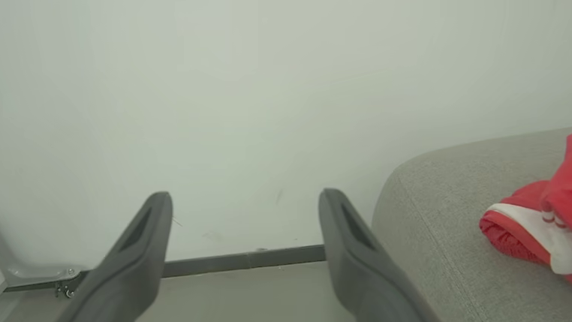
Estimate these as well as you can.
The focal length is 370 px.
Query: How far back from the lens is the seat at pixel 481,311? No need to be exact.
Result: 0.31 m.
Query: is the camera less than 0.6 m away from point 268,174
(Y/N)
Result: N.
Query: Depth estimate for point 141,67, please. No need to be exact.
Result: 0.73 m.
Query: Which one is closer up, point 561,304 or point 114,311?
Result: Point 114,311.
Query: In this picture, how far from the camera is point 266,200? No need to be exact.
Result: 0.86 m.
